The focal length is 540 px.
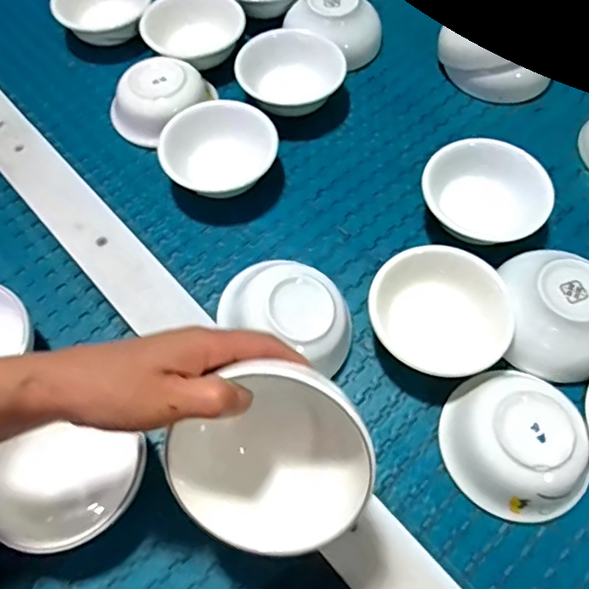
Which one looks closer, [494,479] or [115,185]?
[494,479]

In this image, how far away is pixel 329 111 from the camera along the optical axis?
58.9 cm

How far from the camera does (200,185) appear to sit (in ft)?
1.664

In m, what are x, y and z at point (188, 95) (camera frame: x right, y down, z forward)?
(-0.110, -0.206, 0.562)

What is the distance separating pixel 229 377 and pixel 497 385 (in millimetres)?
226

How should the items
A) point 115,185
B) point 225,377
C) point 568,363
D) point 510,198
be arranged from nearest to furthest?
point 225,377, point 568,363, point 510,198, point 115,185

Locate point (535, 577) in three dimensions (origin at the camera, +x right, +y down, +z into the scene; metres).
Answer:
(0.169, 0.199, 0.380)

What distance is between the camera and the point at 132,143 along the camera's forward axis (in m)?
0.575

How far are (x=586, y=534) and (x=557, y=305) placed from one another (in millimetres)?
169

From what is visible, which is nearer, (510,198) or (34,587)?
(34,587)

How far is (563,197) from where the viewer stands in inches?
20.84

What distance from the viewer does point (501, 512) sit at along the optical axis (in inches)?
15.38

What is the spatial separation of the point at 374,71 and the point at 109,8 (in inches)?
12.45

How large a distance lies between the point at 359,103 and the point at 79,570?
20.02 inches

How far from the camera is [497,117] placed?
58.1cm

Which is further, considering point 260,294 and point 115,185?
point 115,185

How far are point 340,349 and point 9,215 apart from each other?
349 mm

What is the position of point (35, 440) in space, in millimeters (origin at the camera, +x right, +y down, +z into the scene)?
(-192, 108, 401)

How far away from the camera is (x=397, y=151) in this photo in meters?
0.562

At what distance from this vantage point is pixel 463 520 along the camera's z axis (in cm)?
39.8

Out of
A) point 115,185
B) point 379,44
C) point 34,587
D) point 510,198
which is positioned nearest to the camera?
point 34,587

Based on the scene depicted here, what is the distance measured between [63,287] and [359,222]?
28.1 centimetres

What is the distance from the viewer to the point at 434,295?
1.441 ft
